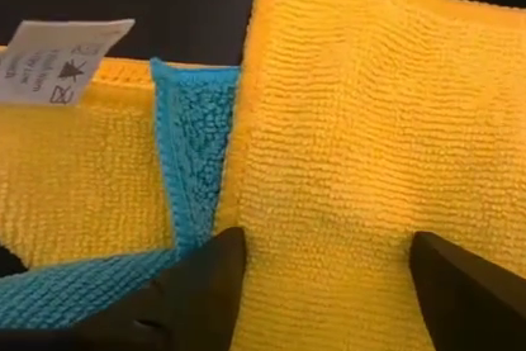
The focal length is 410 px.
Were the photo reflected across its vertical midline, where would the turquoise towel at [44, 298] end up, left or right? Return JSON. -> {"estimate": "right"}
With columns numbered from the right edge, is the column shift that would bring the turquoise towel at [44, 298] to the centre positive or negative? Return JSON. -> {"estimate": "negative"}
